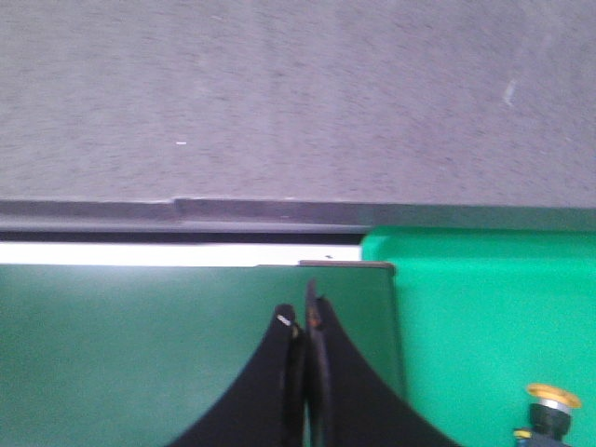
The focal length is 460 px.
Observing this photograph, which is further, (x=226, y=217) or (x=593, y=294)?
(x=593, y=294)

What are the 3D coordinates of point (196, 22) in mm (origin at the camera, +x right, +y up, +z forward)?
(-107, 206, 501)

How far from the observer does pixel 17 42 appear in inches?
19.05

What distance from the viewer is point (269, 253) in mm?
408

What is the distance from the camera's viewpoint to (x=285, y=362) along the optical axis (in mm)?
83

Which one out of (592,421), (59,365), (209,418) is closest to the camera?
(209,418)

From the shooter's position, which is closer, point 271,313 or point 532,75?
point 271,313

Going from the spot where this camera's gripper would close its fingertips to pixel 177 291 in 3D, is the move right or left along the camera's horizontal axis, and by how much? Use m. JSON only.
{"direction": "left", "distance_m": 0.095}

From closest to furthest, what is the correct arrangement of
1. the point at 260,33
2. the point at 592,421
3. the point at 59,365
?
the point at 59,365 < the point at 592,421 < the point at 260,33

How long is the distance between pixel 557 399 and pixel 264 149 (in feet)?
1.004

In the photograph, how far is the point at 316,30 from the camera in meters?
0.493

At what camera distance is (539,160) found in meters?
0.397

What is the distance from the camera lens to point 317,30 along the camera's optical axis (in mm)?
493

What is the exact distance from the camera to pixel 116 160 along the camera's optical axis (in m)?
0.401

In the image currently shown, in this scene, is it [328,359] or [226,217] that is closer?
[328,359]

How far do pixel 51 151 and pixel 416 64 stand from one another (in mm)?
354

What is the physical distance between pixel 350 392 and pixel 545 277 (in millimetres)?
432

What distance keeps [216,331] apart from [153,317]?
0.165 feet

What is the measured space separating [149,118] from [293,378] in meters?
0.386

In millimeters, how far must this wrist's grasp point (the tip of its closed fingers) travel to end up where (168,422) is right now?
244

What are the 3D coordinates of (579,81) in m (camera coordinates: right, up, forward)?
(0.276, 0.127, 0.449)

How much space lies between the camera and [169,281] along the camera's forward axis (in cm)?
36.5

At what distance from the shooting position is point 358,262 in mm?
373

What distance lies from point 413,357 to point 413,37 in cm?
32.2

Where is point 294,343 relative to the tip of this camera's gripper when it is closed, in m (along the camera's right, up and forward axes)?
(-0.003, 0.006, -0.025)

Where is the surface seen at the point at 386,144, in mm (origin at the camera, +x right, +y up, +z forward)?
(82, 60, 408)

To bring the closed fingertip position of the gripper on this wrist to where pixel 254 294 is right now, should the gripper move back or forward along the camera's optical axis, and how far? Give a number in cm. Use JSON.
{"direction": "forward", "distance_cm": 24.3}
